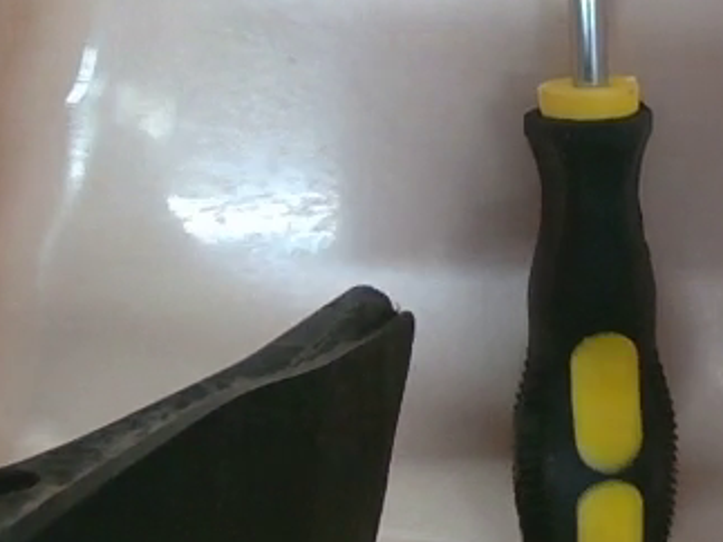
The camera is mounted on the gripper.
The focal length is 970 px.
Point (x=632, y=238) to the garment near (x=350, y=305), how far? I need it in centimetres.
I don't see the garment anywhere in the frame.

Check whether the camera can see a screwdriver. Yes or no?
Yes.

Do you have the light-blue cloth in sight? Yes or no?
No.

